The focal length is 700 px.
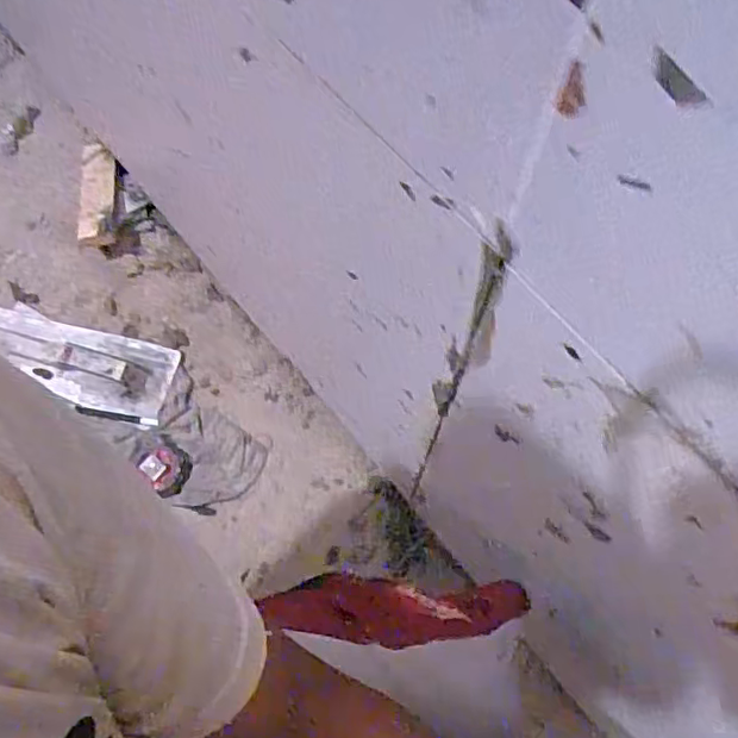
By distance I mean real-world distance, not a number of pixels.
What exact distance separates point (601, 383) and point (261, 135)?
0.292 meters

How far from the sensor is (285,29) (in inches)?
13.48

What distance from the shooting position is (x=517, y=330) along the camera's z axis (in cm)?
33.1

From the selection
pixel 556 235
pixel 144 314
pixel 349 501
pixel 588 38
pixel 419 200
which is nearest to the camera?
pixel 588 38

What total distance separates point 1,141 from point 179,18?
0.814m

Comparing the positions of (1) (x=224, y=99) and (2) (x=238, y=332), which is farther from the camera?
(2) (x=238, y=332)

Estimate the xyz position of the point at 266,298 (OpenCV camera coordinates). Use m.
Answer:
(-0.141, -0.097, 0.960)

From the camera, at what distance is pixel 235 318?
3.176 feet

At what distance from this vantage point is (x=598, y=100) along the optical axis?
0.200 metres

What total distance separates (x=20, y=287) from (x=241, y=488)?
45.0cm

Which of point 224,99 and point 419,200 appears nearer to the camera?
point 419,200

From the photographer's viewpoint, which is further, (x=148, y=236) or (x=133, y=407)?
(x=148, y=236)

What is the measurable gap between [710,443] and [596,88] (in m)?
0.137

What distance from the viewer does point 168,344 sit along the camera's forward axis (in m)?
0.984

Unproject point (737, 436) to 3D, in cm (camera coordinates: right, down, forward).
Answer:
(12.7, 2.3, 24.3)

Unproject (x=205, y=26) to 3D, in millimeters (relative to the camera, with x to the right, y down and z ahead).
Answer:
(-94, -196, 403)

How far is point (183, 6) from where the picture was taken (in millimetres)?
406

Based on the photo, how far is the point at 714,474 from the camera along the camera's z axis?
0.270 metres

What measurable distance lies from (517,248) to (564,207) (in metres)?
0.040

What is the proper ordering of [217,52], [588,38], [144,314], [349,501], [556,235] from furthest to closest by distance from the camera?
1. [144,314]
2. [349,501]
3. [217,52]
4. [556,235]
5. [588,38]

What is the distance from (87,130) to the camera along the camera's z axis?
106.6cm

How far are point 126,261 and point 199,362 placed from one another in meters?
0.193

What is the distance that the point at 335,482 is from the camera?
90.4cm
